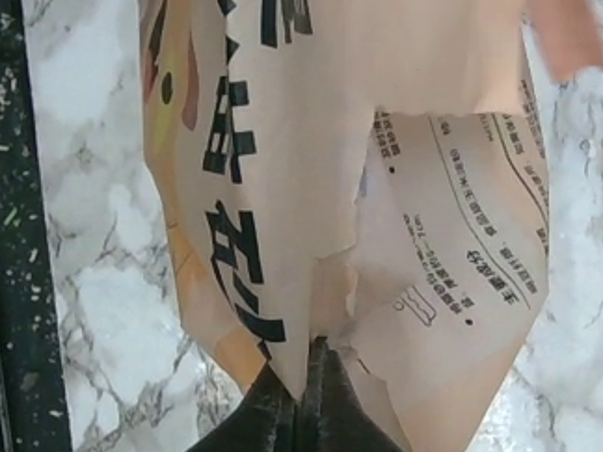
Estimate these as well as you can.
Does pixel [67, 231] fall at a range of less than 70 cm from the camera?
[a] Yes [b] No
a

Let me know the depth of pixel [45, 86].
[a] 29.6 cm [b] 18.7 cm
a

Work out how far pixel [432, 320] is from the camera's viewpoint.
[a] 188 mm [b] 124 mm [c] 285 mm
a

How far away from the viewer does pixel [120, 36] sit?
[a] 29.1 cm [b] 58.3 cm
a

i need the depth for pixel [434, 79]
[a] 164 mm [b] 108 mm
a

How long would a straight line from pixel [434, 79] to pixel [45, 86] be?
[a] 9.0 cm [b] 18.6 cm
b

